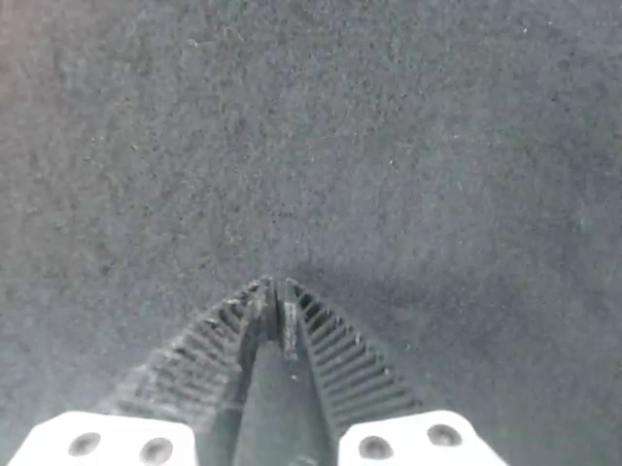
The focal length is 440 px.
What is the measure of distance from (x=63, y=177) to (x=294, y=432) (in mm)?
103

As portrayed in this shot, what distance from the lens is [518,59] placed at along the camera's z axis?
0.143 m

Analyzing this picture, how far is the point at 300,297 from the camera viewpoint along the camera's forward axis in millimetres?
120

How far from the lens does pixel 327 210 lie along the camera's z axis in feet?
0.448

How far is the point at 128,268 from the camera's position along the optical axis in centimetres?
13.3

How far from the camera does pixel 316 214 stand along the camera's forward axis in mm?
136

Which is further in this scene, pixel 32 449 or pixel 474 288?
pixel 474 288

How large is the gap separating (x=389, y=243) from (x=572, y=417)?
0.079m

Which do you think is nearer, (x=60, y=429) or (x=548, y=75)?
(x=60, y=429)

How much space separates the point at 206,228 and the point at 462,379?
0.299 feet

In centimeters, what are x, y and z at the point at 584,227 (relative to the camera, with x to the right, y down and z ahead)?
(8.8, 0.0, 14.0)

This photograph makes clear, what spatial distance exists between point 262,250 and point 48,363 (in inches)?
2.78

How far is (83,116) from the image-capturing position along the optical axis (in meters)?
0.135

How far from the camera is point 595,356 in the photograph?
0.455 ft

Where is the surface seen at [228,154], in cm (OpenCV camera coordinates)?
(-2.4, -2.2, 13.6)

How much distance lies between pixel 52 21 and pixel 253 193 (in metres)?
0.081

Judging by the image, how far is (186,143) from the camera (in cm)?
13.6

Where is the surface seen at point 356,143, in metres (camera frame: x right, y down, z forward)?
(0.016, -0.026, 0.139)

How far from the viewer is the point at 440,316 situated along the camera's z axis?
0.453 feet

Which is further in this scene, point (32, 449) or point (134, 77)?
point (134, 77)

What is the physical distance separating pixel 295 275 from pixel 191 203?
0.039 metres
